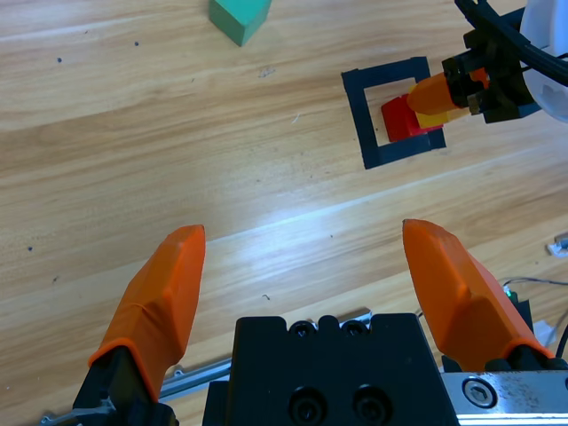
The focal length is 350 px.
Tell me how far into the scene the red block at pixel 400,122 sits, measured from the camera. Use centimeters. About 34.4 cm.
